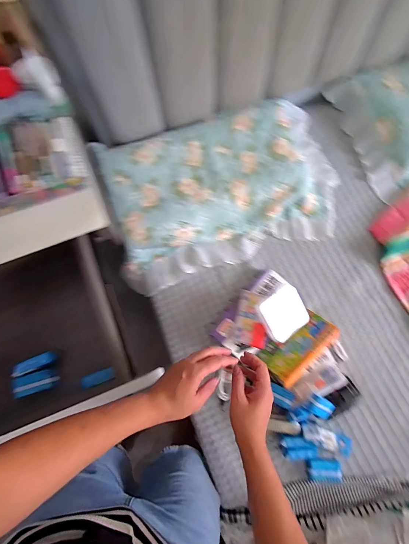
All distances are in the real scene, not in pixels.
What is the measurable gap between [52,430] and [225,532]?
58.2 centimetres

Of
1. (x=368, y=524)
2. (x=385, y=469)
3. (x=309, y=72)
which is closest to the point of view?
(x=368, y=524)

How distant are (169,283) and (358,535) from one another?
0.704m

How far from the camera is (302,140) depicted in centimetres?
89.3

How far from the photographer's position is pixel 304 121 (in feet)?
2.945

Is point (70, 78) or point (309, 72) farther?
point (309, 72)

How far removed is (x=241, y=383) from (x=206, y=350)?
81 mm

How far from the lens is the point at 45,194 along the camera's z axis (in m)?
0.534

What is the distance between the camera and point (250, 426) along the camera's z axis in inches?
16.51

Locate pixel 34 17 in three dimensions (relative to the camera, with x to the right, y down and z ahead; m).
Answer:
(-0.323, -0.487, 0.537)

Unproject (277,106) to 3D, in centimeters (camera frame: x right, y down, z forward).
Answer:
(22.2, -50.1, 83.2)

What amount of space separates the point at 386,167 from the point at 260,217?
44.3 centimetres

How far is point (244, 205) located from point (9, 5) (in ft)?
2.030

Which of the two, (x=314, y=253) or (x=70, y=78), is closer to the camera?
(x=70, y=78)

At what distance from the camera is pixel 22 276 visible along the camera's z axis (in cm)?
67.0

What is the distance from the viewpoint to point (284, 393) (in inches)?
26.41

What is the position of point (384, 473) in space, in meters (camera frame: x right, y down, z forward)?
(0.443, 0.496, 0.669)

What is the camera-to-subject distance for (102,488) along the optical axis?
530 millimetres

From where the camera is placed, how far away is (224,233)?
2.616ft

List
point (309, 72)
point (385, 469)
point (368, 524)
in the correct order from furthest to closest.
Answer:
point (309, 72)
point (385, 469)
point (368, 524)

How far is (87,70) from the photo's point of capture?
0.625 m

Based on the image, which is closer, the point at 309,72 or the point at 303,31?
the point at 303,31

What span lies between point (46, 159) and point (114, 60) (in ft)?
0.965
